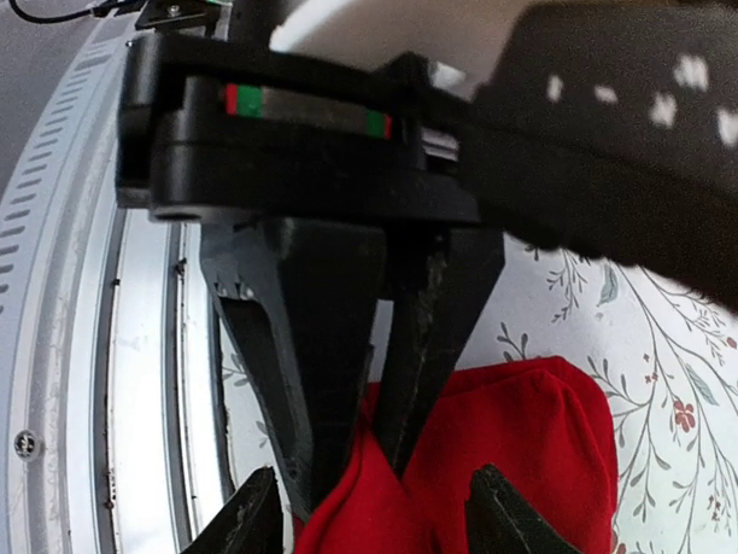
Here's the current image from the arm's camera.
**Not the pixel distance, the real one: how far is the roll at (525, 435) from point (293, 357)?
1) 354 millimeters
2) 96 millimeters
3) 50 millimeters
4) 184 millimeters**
2

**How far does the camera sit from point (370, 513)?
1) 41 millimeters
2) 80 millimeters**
2

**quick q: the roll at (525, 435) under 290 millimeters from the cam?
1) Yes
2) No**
1

